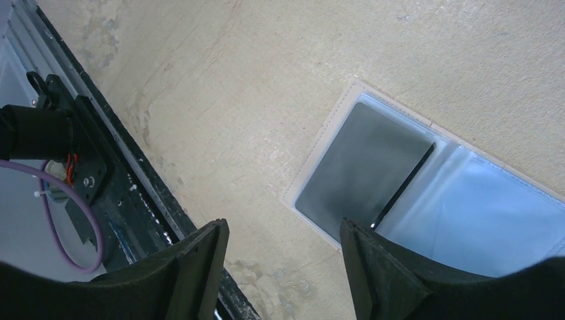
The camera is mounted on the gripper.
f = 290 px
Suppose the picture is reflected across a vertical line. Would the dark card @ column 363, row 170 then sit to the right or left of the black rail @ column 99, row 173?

left

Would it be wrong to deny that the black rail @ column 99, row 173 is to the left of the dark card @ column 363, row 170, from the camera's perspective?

yes

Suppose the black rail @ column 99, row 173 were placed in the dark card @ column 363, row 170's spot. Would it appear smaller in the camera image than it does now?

no

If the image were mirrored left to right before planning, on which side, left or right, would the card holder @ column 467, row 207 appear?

left

